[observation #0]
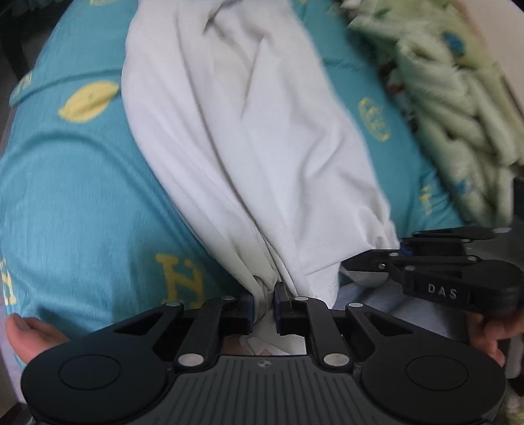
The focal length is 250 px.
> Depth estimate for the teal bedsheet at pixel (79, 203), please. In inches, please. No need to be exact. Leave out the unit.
7
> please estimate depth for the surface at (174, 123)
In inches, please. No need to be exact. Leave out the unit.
7
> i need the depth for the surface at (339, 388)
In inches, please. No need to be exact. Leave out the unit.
2
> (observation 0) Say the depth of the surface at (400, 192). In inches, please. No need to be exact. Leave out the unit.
13
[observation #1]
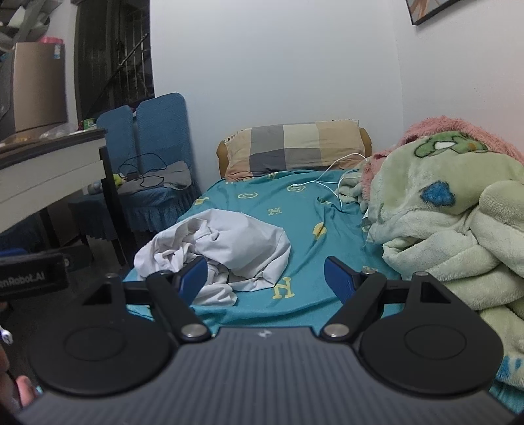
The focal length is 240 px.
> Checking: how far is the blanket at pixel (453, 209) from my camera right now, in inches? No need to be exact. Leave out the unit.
11
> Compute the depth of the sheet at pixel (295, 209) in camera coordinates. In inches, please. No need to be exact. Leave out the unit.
29
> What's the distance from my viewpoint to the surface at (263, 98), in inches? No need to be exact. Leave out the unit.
51
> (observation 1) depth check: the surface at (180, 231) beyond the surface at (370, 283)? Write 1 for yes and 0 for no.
1
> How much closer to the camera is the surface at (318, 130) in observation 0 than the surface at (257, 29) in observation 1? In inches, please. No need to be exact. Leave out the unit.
36
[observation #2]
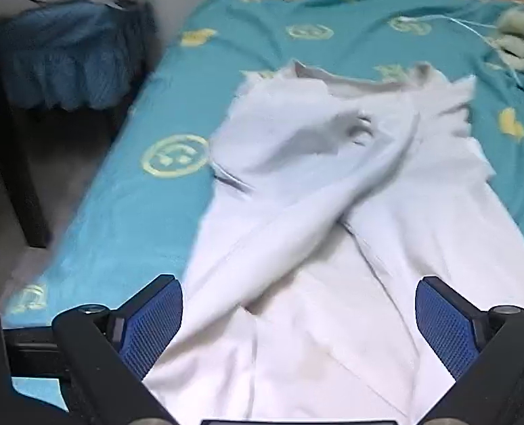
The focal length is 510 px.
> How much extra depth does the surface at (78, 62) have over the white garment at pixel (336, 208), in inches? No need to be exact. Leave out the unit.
24
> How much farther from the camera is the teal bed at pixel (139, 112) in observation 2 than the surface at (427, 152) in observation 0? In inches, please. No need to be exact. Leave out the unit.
10
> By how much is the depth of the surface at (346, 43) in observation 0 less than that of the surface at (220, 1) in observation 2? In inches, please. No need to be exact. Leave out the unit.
22
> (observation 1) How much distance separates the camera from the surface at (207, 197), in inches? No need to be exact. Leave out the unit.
38
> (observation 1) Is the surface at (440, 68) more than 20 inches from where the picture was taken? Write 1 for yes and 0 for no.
1
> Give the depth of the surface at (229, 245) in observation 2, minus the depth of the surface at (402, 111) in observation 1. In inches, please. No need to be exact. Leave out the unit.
-33
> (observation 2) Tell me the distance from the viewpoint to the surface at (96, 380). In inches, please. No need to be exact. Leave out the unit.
3
